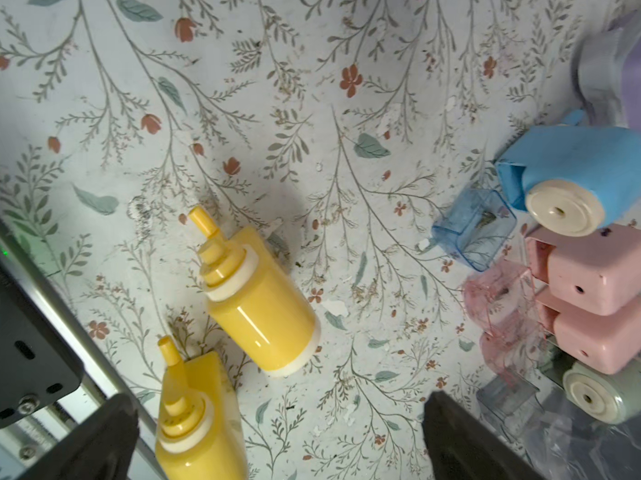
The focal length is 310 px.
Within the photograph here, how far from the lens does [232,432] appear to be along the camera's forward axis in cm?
20.4

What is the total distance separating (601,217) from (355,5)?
0.732ft

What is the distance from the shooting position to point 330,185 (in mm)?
244

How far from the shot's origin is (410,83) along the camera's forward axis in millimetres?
244

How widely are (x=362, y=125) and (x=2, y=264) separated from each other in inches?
10.26

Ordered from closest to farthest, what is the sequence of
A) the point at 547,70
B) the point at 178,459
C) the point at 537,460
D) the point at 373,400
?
1. the point at 178,459
2. the point at 547,70
3. the point at 373,400
4. the point at 537,460

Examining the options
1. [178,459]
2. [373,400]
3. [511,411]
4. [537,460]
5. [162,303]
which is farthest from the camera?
[537,460]

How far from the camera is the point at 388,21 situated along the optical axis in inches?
8.76

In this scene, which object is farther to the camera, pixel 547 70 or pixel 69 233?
pixel 547 70

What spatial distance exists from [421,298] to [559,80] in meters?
0.222

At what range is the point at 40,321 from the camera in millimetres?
188

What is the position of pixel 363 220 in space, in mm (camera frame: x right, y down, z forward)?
(35, -16, 267)

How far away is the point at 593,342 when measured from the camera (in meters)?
0.330

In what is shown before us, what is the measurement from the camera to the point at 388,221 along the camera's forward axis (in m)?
0.277

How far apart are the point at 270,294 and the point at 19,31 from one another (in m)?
0.189

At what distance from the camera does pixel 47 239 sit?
0.588 feet

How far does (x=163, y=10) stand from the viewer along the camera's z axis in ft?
0.552

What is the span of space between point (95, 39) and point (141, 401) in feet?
0.811

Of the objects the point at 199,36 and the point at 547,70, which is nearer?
the point at 199,36

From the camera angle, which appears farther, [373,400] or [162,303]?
[373,400]

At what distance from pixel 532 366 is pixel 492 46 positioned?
0.377 m

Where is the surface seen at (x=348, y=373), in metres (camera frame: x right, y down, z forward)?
(0.027, 0.128, 0.319)

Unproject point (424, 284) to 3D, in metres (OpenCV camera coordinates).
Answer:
(0.100, 0.041, 0.318)
